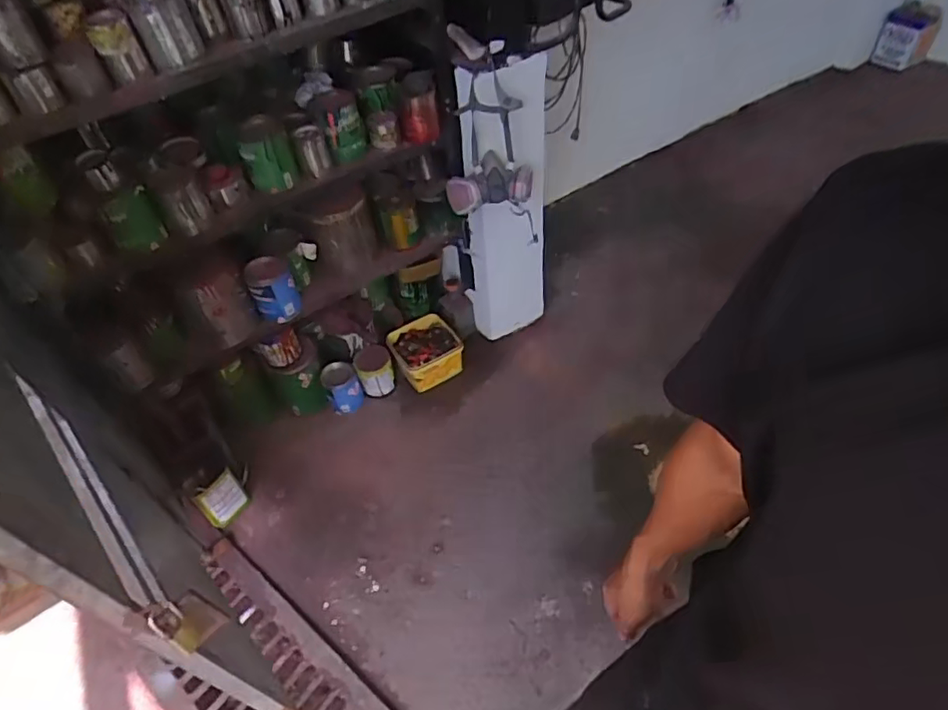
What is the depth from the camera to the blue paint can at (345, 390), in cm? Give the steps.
Edge pixels: (332, 362), (353, 411)
True span across the view ≈ 15.5 cm
Span in pixels = √((353 - 332)² + (411 - 362)²) = 53 px
Focal length ≈ 590 px
Depth = focal length · true span / span in pixels = 590 · 15.5 / 53 = 172.5 cm
